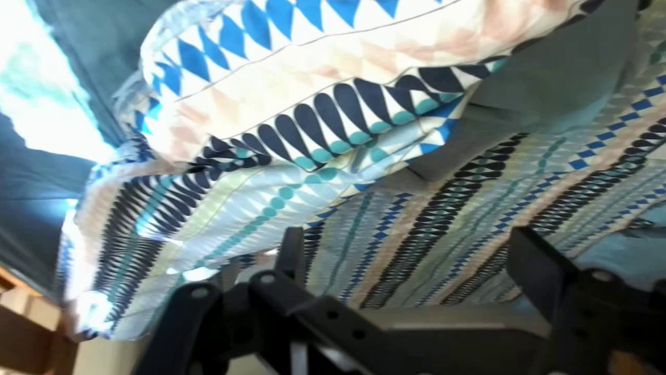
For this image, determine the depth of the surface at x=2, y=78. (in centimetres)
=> 45.1
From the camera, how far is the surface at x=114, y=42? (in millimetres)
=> 427
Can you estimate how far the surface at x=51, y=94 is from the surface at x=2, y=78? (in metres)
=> 0.047
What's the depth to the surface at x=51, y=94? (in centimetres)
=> 47.9
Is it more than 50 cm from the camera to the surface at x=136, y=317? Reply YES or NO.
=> YES.
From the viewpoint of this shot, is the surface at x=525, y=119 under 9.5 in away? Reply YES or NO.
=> NO.
